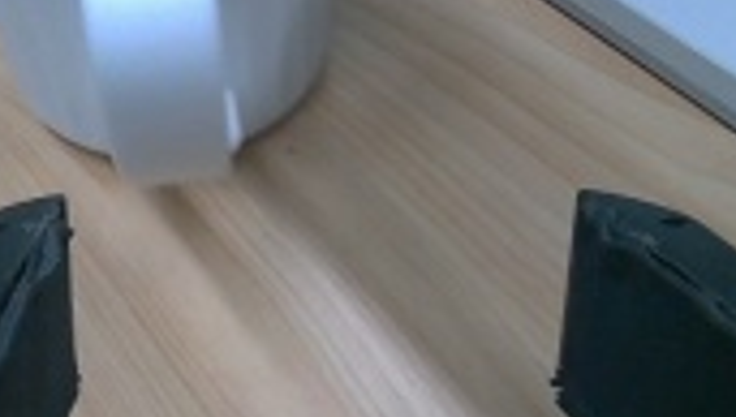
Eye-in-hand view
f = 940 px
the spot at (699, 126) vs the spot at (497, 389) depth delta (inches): 1.8
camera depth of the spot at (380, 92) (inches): 9.3
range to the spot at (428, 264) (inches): 8.1
